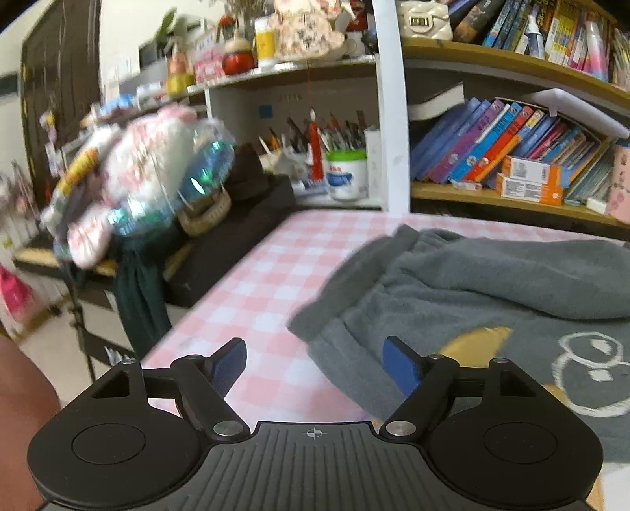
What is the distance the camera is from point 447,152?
1.689ft

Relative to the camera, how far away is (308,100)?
72.0 cm

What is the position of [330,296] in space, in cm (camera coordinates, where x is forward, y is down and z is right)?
(24.9, 2.0, 1.3)

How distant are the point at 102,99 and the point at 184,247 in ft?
3.723

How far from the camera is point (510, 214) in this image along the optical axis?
0.489 m

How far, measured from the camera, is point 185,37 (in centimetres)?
67.4

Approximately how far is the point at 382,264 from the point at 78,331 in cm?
110.9

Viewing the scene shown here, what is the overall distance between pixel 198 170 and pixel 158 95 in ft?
1.386

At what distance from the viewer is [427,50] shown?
0.391 metres

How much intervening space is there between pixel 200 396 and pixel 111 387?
3.2 cm

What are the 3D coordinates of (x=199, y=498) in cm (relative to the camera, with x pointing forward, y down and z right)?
(3.8, 4.0, -2.1)

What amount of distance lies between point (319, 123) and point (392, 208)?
1.159 feet

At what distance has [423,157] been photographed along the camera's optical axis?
0.535 m

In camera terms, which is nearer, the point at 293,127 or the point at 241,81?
the point at 241,81

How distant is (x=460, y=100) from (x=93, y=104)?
1.449 meters

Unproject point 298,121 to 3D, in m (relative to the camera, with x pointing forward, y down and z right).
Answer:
(0.747, -0.422, -0.050)

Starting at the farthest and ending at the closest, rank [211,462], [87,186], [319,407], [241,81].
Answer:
1. [241,81]
2. [87,186]
3. [319,407]
4. [211,462]

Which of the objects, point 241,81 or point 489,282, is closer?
point 489,282

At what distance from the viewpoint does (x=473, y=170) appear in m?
0.510

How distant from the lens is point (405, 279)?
0.271 meters

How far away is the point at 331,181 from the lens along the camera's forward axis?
1.939 ft

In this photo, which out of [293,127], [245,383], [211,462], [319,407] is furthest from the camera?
[293,127]

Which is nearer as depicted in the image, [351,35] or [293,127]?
[351,35]
